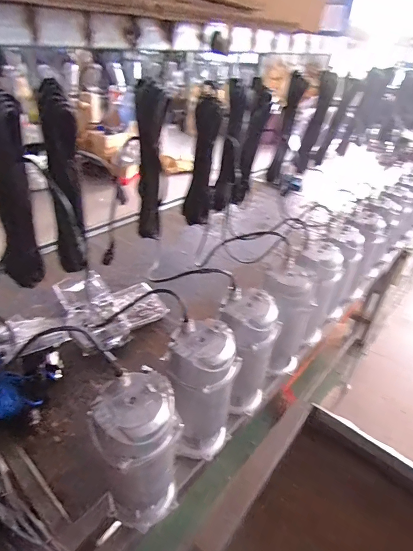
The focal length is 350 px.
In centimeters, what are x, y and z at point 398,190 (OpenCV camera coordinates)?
(77.7, -34.5, 142.5)

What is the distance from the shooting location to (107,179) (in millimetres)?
760

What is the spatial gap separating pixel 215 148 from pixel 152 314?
0.528 metres

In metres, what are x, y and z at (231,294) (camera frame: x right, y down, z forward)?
(0.055, 0.040, 0.764)

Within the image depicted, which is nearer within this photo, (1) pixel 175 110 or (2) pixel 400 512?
(1) pixel 175 110

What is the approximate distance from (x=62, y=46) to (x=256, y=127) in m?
0.551

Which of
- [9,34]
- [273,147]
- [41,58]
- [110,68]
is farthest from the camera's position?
[273,147]

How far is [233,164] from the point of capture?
3.342 ft

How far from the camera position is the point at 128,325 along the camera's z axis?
1058 millimetres

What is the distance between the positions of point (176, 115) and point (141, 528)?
0.826 meters

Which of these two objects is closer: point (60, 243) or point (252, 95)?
point (60, 243)

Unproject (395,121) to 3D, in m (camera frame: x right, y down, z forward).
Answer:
(1.153, -0.938, 2.140)

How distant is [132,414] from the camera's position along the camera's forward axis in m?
0.522

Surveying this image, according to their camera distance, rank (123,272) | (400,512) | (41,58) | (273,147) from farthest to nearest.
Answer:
(123,272) > (273,147) > (400,512) > (41,58)

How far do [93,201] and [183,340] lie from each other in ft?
1.183

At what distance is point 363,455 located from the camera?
91.4 cm

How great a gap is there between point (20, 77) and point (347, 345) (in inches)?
77.98

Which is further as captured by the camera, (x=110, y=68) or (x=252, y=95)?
(x=252, y=95)

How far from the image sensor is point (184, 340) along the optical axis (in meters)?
0.664

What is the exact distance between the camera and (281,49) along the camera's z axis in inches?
42.53

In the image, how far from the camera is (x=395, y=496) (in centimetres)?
85.6

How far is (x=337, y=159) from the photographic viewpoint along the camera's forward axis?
2317mm

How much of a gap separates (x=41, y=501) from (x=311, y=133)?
1372 mm
